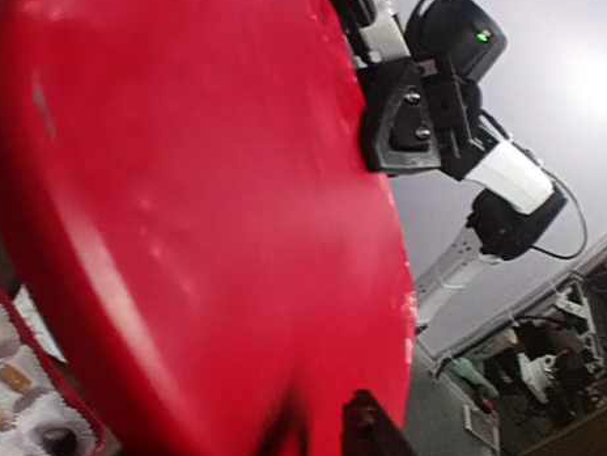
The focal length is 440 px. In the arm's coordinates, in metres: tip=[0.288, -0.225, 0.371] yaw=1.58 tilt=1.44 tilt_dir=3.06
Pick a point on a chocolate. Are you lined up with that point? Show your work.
Chocolate: at (59, 440)
Spot straight below the gripper: below the image
Offset right in the image ≈ 0.018 m
Offset up in the image ≈ 0.095 m
Image right, in the arm's axes = (cos(yaw), sin(yaw)) = (cos(1.58), sin(1.58)) = (-0.009, 1.000)
Image up, in the arm's axes = (-sin(yaw), cos(yaw)) = (-1.000, -0.009)
Move = offset right × image right + offset up × image up = 0.018 × (-0.009, 1.000) + 0.095 × (-1.000, -0.009) = (-0.095, 0.017) m
New position = tip + move = (0.288, -0.225) + (-0.095, 0.017) = (0.193, -0.208) m
Length of the move = √((-0.095)² + 0.017²) = 0.097 m
Lined up (within 0.02 m)? 0.097 ≥ 0.02, so no
